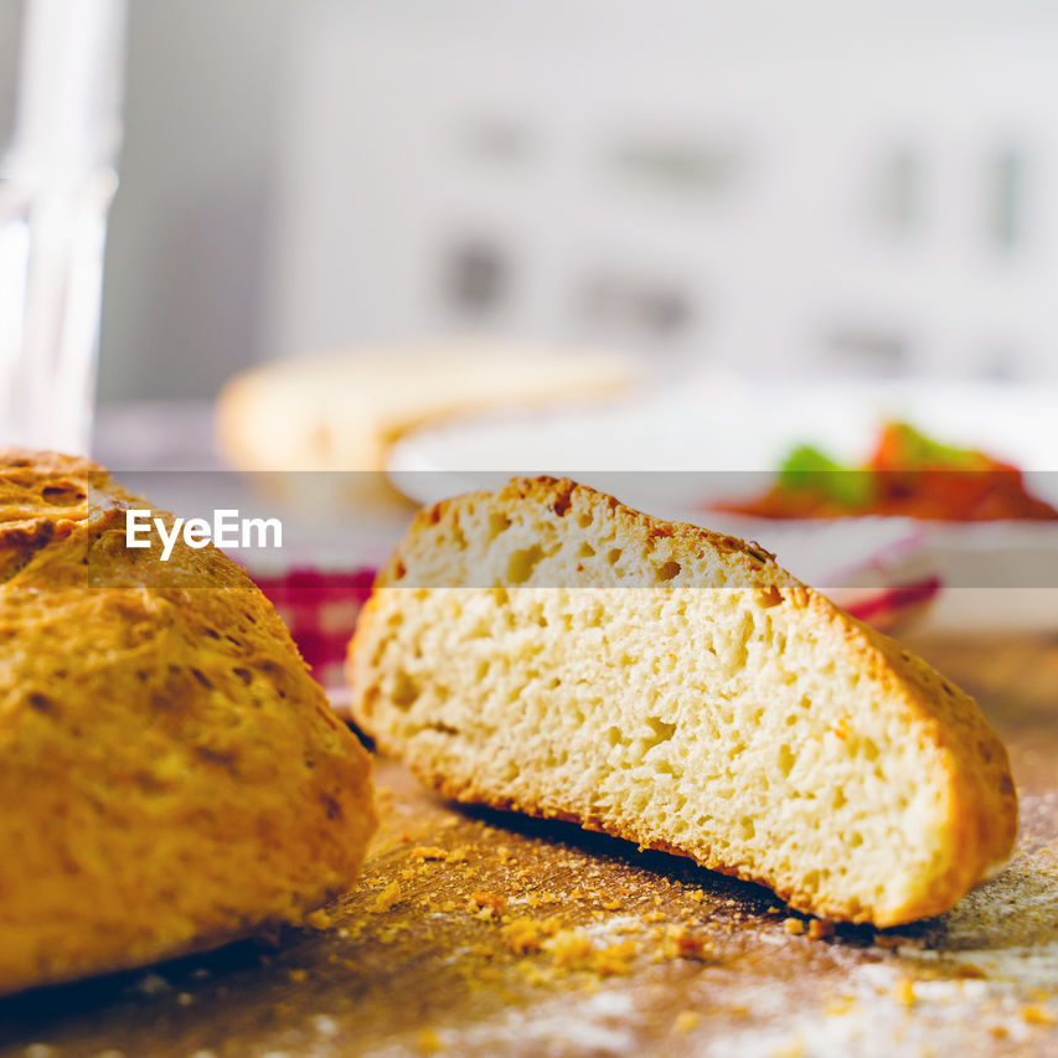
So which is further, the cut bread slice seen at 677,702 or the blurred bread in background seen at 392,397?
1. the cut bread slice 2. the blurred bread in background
2. the blurred bread in background
